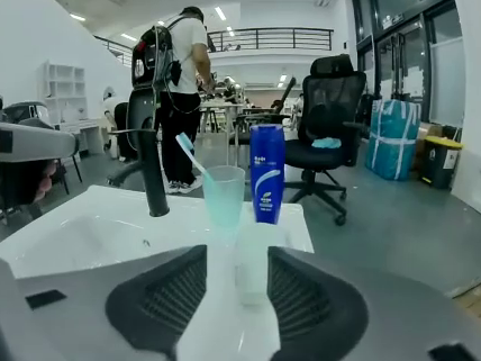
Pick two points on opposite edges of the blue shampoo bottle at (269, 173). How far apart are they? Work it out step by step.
True size ≈ 5.3 cm
Edges: (250, 173), (283, 173)
Apparent size = 283 − 250 = 33 px
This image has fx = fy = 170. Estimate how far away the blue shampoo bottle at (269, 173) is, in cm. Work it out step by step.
Depth = focal length × true size ÷ apparent size = 170 × 5.3 ÷ 33 = 27.3 cm
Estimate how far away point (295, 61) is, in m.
4.594
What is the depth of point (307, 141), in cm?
128.5
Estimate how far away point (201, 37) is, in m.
0.984
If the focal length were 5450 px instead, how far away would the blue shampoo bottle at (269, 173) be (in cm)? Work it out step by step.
Depth = focal length × true size ÷ apparent size = 5450 × 5.3 ÷ 33 = 875.3 cm
